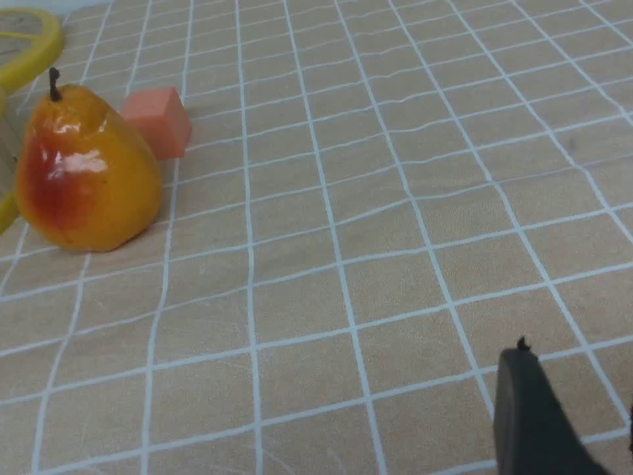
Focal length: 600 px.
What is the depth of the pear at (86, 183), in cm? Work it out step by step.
Physical size ≈ 8.6 cm
Edges: (60, 246), (116, 112)
Size in the image = √((116 - 60)² + (246 - 112)²) = 145 px
Depth = focal length · physical size / size in the image = 600 · 8.6 / 145 = 35.6 cm
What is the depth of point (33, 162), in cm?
32.9
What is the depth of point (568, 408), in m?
0.248
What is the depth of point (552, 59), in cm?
45.7
